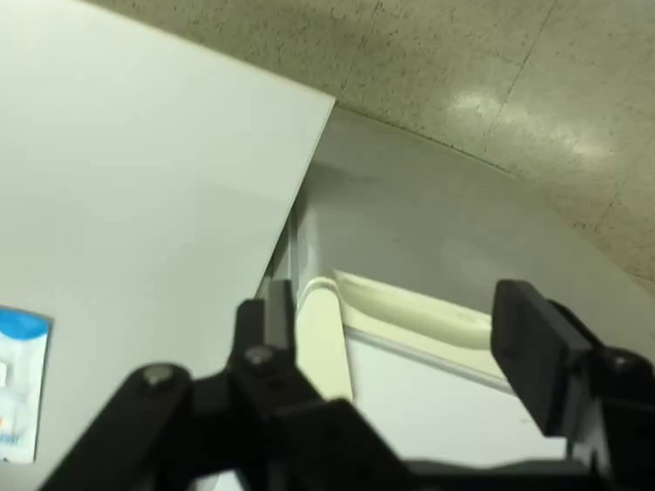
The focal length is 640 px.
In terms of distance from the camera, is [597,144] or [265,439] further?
[597,144]

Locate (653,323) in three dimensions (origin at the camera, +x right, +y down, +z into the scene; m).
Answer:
(0.347, 0.084, 0.713)

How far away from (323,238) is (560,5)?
0.943 m

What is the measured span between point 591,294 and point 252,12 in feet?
2.848

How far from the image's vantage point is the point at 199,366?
0.715 meters

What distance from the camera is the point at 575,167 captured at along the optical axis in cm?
137.2

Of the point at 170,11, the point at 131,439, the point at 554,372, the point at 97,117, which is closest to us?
the point at 131,439

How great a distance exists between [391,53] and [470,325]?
90.2 cm

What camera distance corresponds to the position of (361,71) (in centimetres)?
131.0

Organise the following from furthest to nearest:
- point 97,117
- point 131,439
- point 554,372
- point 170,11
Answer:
point 170,11
point 97,117
point 554,372
point 131,439

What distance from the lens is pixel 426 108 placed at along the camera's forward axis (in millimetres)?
1335

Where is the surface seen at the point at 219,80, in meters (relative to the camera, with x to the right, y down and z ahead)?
(-0.102, -0.155, 0.598)

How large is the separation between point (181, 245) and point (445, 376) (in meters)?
0.314

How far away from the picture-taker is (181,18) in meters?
1.276

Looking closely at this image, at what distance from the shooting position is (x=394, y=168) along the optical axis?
3.218 feet

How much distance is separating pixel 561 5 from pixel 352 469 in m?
1.351

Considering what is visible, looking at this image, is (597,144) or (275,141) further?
(597,144)

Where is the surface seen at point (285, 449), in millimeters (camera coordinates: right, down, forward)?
(-7, 32, 99)

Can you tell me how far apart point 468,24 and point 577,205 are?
447 millimetres

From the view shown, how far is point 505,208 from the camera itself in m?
1.021

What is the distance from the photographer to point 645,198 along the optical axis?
54.89 inches

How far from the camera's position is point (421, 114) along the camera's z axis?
4.388 ft

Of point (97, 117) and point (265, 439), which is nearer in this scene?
point (265, 439)
